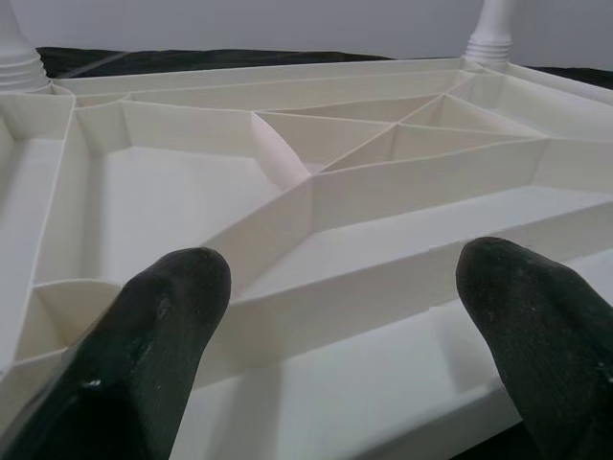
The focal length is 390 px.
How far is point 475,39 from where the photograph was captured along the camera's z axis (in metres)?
0.416

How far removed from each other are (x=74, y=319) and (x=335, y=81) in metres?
0.268

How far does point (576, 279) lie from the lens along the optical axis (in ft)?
0.234

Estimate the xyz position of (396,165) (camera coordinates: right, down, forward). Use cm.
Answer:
(4.5, -3.3, 20.0)

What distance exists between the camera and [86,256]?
168 millimetres

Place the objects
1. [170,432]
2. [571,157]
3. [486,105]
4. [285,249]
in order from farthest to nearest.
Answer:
[486,105], [571,157], [285,249], [170,432]

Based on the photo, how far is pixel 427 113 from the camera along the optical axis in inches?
11.68

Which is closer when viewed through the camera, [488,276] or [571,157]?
[488,276]

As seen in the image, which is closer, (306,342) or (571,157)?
(306,342)

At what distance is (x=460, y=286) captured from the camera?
0.333ft

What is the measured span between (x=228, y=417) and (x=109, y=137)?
215 mm

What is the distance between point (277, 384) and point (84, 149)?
20.7 centimetres

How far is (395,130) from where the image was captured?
24.8cm

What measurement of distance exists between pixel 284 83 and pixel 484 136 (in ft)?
0.497

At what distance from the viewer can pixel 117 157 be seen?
26.1cm

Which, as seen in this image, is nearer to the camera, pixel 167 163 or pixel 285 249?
pixel 285 249

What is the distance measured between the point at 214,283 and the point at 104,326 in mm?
33

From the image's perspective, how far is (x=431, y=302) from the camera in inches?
6.16

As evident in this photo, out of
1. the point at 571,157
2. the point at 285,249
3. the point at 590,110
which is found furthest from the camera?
the point at 590,110

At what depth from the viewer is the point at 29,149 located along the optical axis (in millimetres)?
262

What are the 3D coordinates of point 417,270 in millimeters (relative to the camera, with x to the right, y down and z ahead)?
(39, 15, 141)

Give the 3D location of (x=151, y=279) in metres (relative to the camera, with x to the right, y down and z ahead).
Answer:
(-0.029, 0.009, 0.072)

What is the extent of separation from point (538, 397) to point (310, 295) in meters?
0.071
